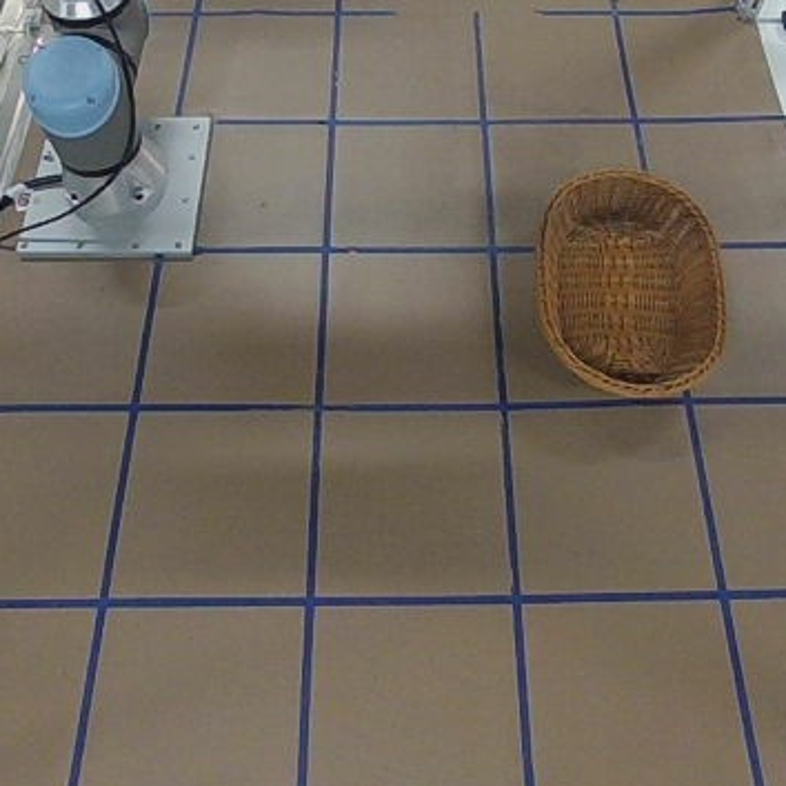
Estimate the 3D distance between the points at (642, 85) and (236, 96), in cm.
66.3
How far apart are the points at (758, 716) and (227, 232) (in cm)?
89.8
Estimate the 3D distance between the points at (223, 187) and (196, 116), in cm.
14.6
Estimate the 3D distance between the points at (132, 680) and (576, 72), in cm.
107.9
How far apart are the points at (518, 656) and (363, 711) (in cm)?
18.1
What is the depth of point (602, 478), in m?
1.01
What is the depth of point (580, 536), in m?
0.98
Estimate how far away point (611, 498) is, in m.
1.00
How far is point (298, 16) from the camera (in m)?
1.42
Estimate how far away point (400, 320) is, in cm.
112.7
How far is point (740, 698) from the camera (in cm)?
89.1
